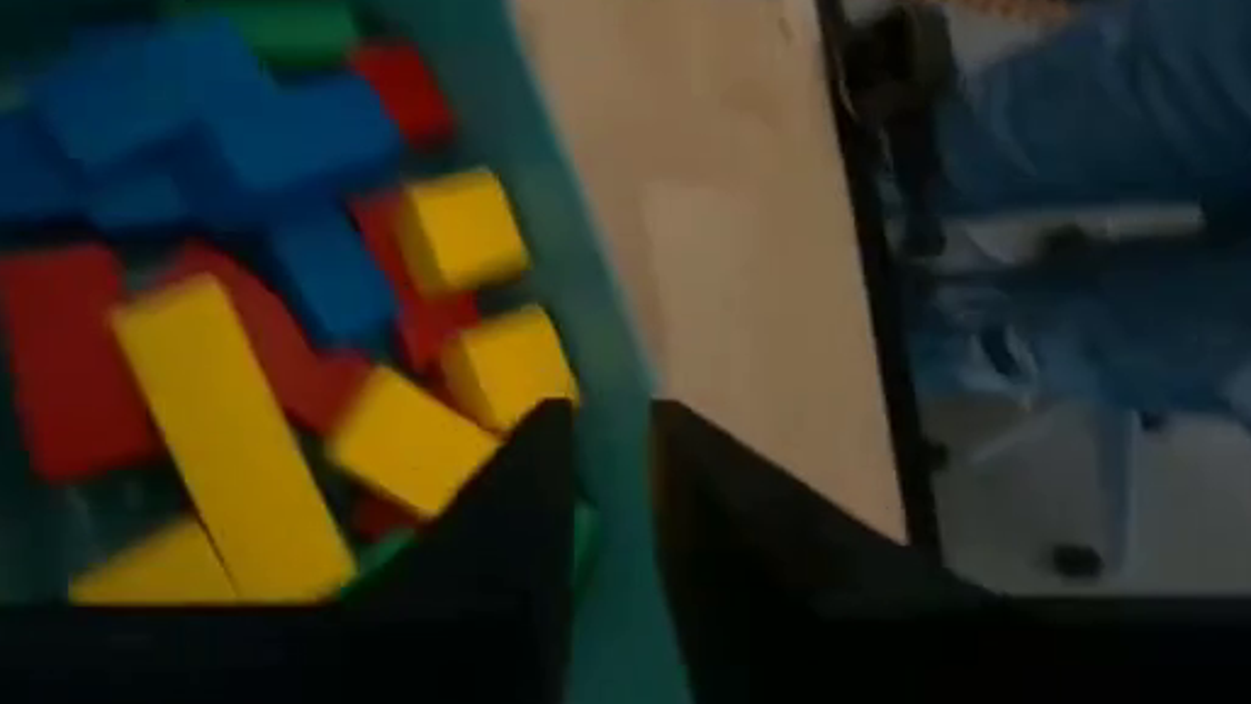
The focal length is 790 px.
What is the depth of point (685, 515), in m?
0.091
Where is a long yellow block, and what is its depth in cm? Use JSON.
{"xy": [164, 573], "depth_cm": 16.6}
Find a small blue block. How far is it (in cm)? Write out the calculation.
Pixel: (337, 293)
Endpoints: (293, 218), (370, 345)
Span in pixels = √((370 − 293)² + (345 − 218)²) = 149 px
True span ≈ 4.2 cm
Depth = focal length × true span / span in pixels = 790 × 4.2 / 149 = 22.3 cm
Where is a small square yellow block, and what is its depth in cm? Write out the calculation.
Pixel: (505, 366)
Endpoints: (453, 394), (561, 349)
Span in pixels = √((561 − 453)² + (394 − 349)²) = 117 px
True span ≈ 3.4 cm
Depth = focal length × true span / span in pixels = 790 × 3.4 / 117 = 23.0 cm
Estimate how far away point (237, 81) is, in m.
0.213
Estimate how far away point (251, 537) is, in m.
0.178
